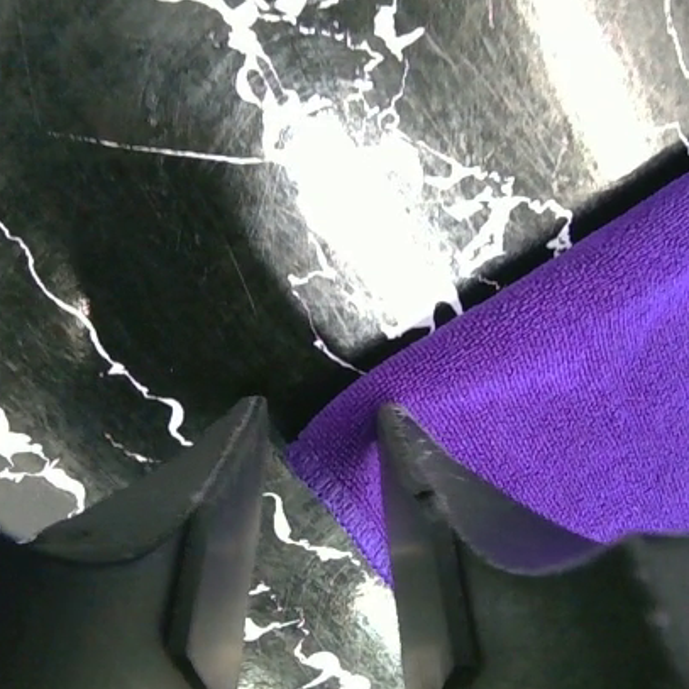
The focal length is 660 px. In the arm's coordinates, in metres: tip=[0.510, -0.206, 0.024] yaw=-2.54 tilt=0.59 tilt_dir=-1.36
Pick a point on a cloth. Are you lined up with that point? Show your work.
Cloth: at (667, 380)
Where the gripper would land: (319, 413)
Error right in the picture ≈ 0.091 m
Error up in the picture ≈ 0.002 m
Picture right, in the arm's axes = (cos(yaw), sin(yaw)) = (cos(-2.54), sin(-2.54)) = (-0.824, -0.566)
Picture up, in the arm's axes = (-sin(yaw), cos(yaw)) = (0.566, -0.824)
Move = error right × picture right + error up × picture up = 0.091 × (-0.824, -0.566) + 0.002 × (0.566, -0.824) = (-0.074, -0.053) m
Goal = tip + move = (0.510, -0.206) + (-0.074, -0.053) = (0.436, -0.259) m
Length of the move = √((-0.074)² + (-0.053)²) = 0.091 m
Lined up (within 0.02 m)? 0.091 ≥ 0.02, so no
